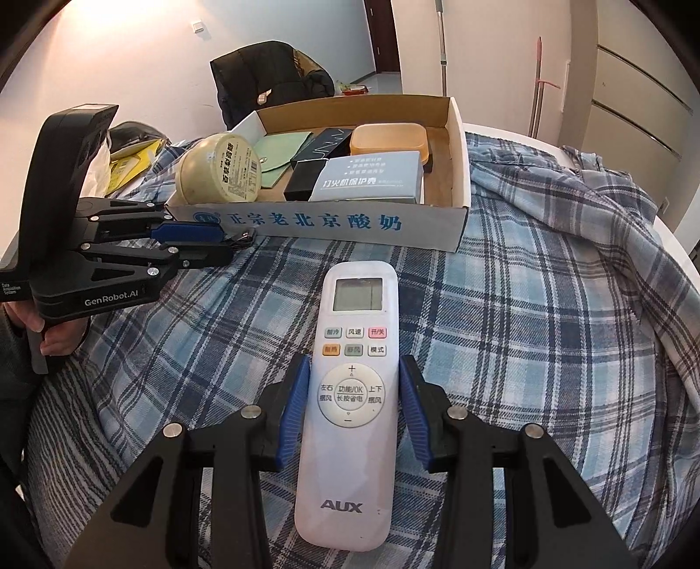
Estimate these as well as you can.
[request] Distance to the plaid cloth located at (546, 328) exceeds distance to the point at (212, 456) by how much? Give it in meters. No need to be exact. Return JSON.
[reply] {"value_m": 0.06}
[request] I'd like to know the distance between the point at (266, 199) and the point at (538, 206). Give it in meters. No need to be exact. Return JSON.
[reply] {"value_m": 0.23}
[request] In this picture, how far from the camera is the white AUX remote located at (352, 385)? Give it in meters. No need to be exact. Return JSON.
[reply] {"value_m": 0.11}
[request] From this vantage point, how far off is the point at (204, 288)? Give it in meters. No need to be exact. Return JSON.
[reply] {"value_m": 0.18}
